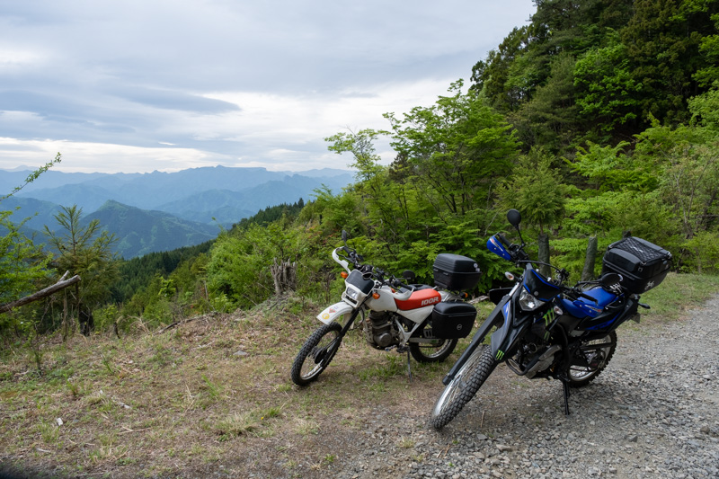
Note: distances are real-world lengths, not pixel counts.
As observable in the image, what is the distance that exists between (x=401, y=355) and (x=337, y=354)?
76cm

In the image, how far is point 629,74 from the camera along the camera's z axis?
70.6 ft

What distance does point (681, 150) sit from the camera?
13898mm

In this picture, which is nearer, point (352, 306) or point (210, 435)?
point (210, 435)

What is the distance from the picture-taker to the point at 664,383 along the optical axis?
3.79 metres

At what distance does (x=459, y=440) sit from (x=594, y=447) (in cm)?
94

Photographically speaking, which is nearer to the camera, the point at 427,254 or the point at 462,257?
the point at 462,257

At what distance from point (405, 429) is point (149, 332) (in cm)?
424

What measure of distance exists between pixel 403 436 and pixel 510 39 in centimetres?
3615

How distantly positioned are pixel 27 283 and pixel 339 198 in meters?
12.0

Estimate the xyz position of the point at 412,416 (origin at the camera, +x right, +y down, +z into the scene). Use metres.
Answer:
(0.44, 1.49, 3.28)

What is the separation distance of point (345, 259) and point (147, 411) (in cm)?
228

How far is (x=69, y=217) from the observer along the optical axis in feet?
52.1

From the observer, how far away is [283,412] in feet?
10.9

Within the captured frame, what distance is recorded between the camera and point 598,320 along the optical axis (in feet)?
10.7

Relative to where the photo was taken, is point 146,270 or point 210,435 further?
point 146,270

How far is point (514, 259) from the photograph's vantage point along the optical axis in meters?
3.12

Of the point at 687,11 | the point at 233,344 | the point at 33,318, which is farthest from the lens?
the point at 687,11

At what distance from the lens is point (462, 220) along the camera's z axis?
41.4ft

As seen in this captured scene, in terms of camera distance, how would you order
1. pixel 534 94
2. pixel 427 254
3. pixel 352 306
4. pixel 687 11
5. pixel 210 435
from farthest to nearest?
pixel 534 94 > pixel 687 11 > pixel 427 254 > pixel 352 306 > pixel 210 435

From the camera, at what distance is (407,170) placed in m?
14.8

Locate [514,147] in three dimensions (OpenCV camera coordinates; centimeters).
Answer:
(529, -313, 1329)

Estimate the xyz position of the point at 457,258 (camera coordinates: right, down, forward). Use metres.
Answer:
(1.04, 0.20, 4.14)
